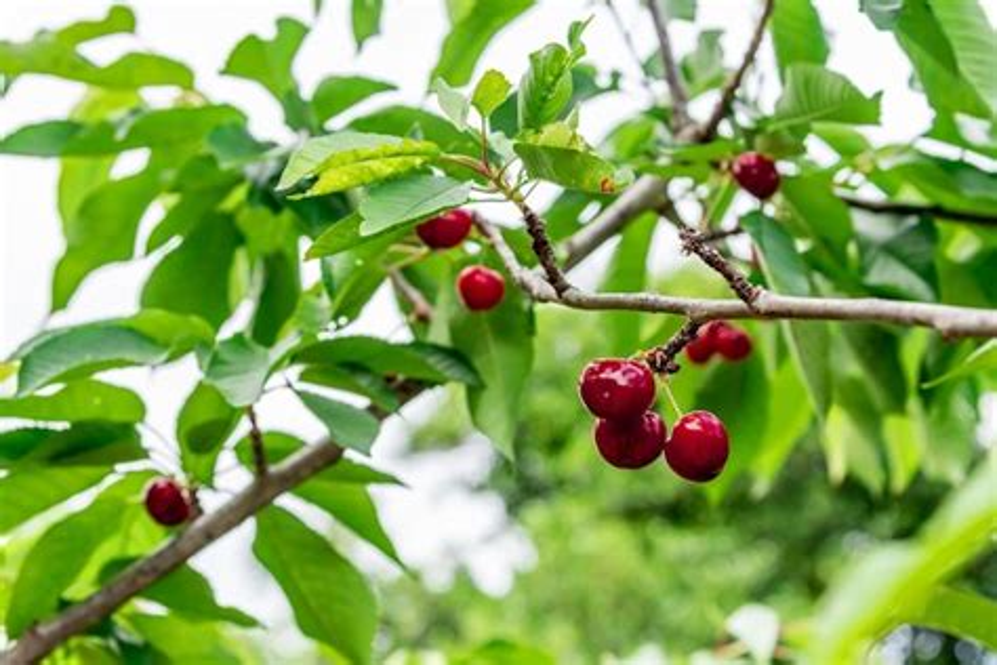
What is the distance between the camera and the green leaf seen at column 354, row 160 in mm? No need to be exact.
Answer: About 761 millimeters.
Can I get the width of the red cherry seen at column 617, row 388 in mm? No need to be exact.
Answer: About 21 millimeters.
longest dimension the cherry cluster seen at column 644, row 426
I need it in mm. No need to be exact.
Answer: About 48 millimeters.
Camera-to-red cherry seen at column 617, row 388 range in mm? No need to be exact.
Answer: About 732 millimeters.
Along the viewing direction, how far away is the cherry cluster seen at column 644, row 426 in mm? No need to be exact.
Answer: About 752 millimeters.
